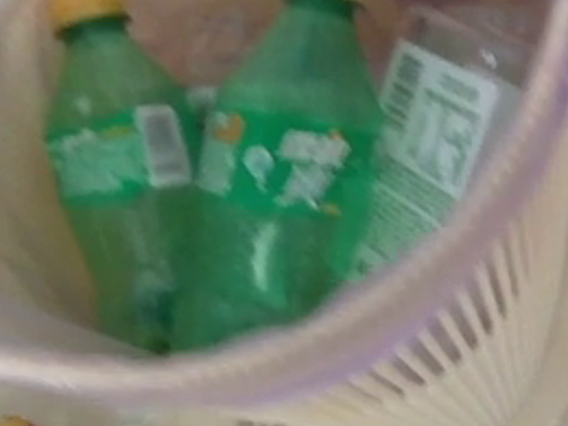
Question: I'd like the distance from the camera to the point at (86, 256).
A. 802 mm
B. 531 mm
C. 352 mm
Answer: C. 352 mm

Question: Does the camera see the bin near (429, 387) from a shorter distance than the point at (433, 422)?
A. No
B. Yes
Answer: B. Yes

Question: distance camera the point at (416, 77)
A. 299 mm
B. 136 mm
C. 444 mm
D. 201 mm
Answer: A. 299 mm

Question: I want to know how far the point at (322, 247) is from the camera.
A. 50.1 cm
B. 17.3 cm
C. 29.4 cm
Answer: C. 29.4 cm

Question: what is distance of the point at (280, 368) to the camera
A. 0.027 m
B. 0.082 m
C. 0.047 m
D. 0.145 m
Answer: D. 0.145 m

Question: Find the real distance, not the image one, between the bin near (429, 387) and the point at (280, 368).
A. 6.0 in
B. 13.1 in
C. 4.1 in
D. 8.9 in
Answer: C. 4.1 in

